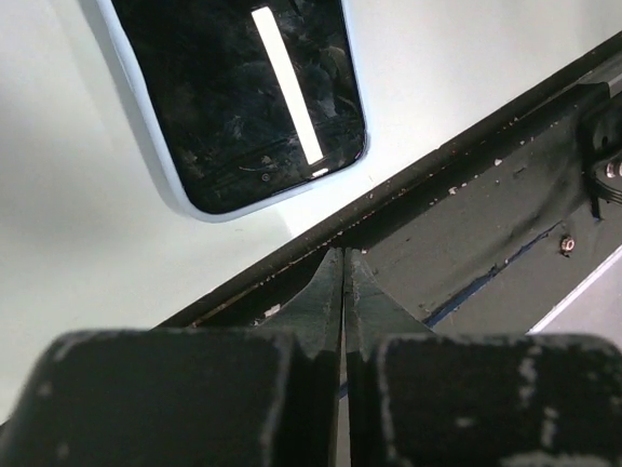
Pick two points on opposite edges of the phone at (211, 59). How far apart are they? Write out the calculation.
Real span ≈ 7.4 cm
Edges: (134, 91), (341, 8)
Span in the image = √((341 − 134)² + (91 − 8)²) = 223 px
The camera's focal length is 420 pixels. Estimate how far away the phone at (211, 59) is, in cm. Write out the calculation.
Distance from the camera = focal length × real span ÷ span in the image = 420 × 7.4 ÷ 223 = 13.9 cm
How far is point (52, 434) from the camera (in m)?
0.030
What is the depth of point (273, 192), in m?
0.152
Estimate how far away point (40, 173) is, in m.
0.125
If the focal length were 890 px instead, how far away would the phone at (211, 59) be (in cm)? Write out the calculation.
Distance from the camera = focal length × real span ÷ span in the image = 890 × 7.4 ÷ 223 = 29.5 cm
